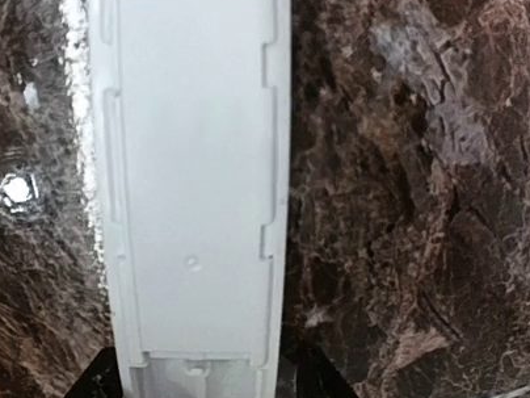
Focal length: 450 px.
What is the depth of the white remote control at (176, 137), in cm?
6.7
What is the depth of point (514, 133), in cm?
8.4
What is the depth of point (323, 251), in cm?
9.1
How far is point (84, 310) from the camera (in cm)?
9.6
